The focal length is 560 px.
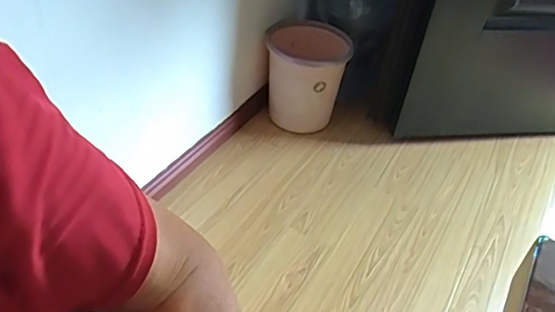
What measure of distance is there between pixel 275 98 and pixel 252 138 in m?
0.142

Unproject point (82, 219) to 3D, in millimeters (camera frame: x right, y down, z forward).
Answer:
(-94, 31, 270)

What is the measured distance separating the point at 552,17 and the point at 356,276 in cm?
89.8

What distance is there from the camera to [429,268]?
52.67 inches

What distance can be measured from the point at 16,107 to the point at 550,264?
400 millimetres

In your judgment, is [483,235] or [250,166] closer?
[483,235]

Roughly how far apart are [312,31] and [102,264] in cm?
143.7

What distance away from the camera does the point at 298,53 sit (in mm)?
1680

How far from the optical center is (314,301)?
1.232 m

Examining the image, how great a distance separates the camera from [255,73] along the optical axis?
5.655 ft

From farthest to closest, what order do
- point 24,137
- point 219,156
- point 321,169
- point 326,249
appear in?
point 219,156
point 321,169
point 326,249
point 24,137

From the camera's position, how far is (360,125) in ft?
5.927

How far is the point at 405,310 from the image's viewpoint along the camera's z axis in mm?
1243

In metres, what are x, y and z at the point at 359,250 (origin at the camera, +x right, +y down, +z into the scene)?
(0.205, 0.236, 1.392)

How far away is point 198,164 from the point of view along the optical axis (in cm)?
173.6

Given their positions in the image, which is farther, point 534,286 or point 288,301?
point 288,301

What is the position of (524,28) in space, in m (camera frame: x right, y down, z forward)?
(0.671, -0.347, 1.514)

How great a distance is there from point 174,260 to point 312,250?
1091 mm

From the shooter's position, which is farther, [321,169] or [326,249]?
[321,169]

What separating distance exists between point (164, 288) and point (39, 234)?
0.085 m

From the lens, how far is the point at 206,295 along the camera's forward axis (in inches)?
12.83

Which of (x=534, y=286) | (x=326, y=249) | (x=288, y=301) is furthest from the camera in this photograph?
(x=326, y=249)

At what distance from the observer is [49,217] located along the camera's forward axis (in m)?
0.255
